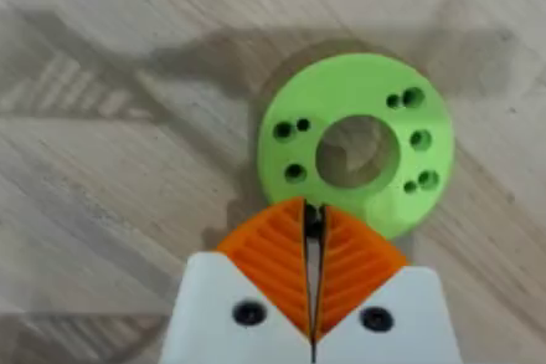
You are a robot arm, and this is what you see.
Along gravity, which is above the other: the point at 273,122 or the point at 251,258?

point at 251,258

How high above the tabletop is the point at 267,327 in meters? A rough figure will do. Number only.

0.12

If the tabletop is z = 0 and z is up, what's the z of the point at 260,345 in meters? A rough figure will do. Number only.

0.12

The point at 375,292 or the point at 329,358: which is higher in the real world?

point at 329,358

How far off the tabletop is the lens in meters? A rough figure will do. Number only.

0.21

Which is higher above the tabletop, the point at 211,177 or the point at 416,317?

point at 416,317

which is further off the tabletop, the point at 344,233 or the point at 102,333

point at 344,233

